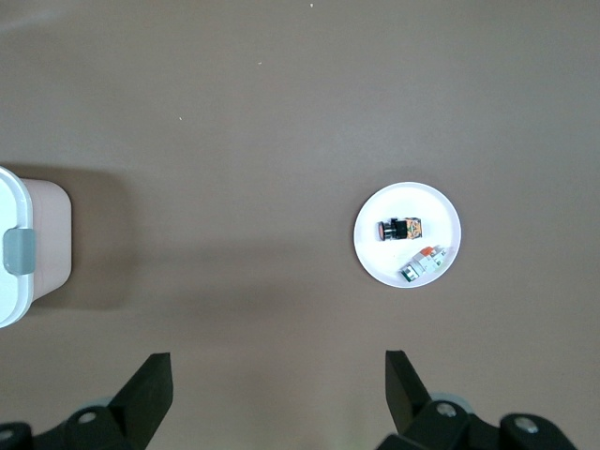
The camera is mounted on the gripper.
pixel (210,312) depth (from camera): 66.7 cm.
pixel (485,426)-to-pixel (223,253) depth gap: 55.0 cm.
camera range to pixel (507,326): 65.8 cm.
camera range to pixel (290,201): 64.2 cm.
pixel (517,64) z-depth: 60.9 cm.
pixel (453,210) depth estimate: 62.3 cm.
